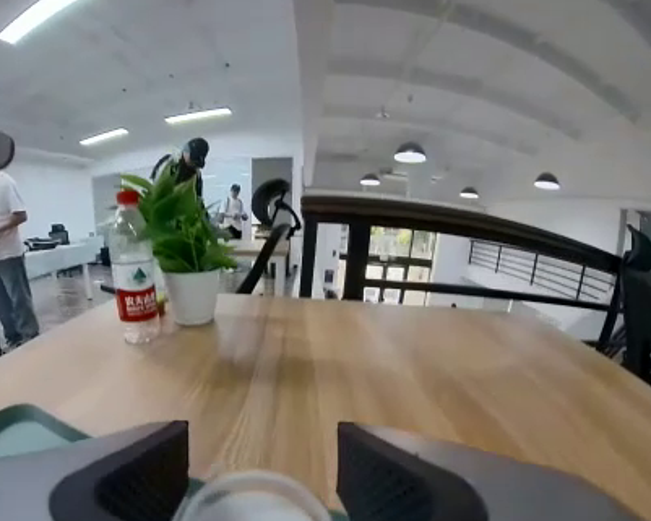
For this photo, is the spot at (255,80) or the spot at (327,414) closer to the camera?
The spot at (327,414).
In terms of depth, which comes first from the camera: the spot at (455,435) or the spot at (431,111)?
The spot at (455,435).
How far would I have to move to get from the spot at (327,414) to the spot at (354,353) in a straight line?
15 cm.
